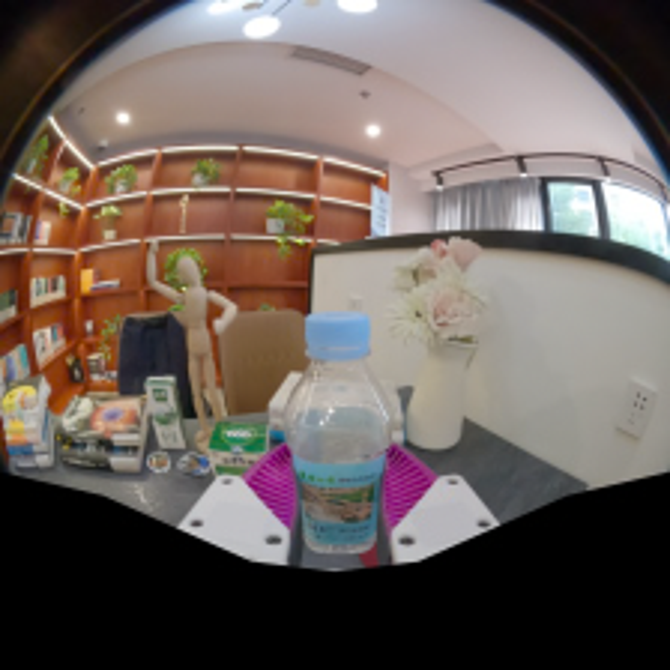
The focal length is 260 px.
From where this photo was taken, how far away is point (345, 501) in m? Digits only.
0.10

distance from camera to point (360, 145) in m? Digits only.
2.05

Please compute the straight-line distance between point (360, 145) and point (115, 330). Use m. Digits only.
2.91

